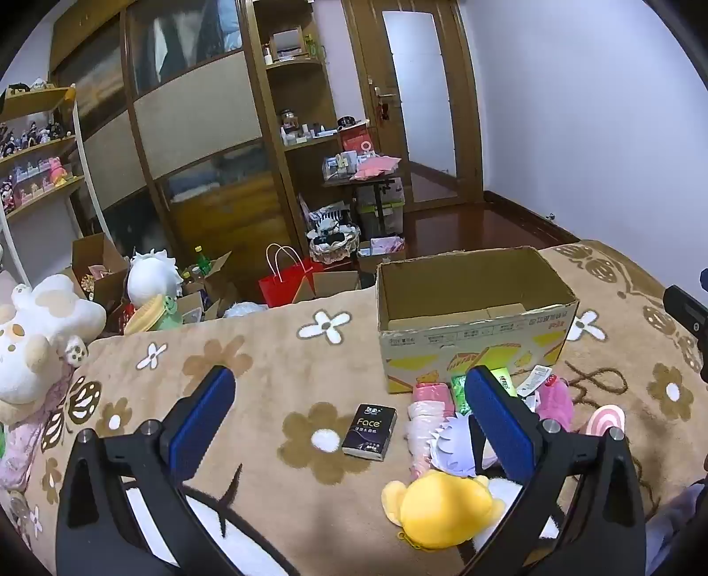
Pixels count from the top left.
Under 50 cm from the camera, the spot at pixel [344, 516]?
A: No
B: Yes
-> B: Yes
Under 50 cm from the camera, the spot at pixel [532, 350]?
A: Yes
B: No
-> A: Yes
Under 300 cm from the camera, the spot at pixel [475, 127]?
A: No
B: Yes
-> B: Yes
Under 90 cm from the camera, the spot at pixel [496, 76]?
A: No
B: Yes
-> A: No
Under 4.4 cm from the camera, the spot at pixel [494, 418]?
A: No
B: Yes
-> A: No
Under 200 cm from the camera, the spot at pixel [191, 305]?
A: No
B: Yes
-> B: Yes
